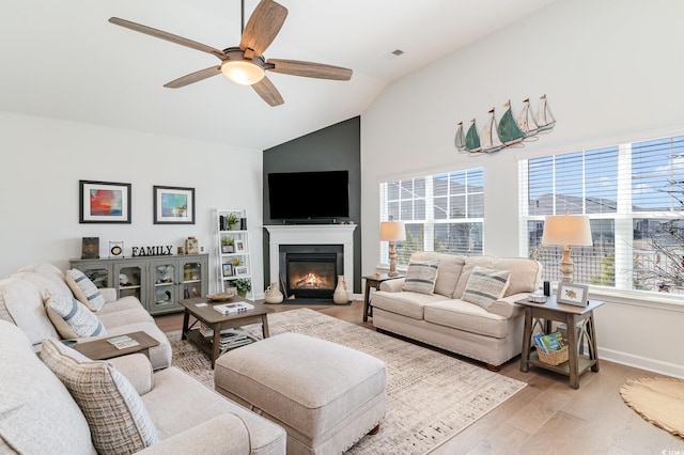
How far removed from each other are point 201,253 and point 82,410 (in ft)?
14.8

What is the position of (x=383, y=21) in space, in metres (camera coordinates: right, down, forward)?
(0.44, -2.20, 3.67)

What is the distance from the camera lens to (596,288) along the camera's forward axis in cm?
337

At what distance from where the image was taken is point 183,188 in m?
5.43

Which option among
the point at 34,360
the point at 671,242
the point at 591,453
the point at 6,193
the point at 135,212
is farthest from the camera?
the point at 135,212

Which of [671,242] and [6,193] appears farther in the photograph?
[6,193]

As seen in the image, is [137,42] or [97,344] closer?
[97,344]

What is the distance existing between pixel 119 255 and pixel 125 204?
74 centimetres

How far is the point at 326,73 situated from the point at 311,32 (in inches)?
57.5

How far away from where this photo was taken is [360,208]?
19.5 ft

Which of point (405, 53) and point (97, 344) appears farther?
point (405, 53)

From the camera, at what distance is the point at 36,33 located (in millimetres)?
3158

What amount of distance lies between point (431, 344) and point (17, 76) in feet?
16.9

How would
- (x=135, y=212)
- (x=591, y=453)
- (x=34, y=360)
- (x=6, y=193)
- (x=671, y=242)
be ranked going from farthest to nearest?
(x=135, y=212)
(x=6, y=193)
(x=671, y=242)
(x=591, y=453)
(x=34, y=360)

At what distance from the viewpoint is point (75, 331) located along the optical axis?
229 cm

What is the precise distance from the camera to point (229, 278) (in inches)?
222

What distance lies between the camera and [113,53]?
3531mm

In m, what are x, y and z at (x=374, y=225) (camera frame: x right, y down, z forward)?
(0.54, -0.03, 5.73)

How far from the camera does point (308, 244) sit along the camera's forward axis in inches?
238

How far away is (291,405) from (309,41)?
3.73 metres

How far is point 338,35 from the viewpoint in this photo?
152 inches

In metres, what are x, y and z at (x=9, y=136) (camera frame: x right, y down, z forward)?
(-4.03, -1.11, 4.15)

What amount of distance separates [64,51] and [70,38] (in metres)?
0.21
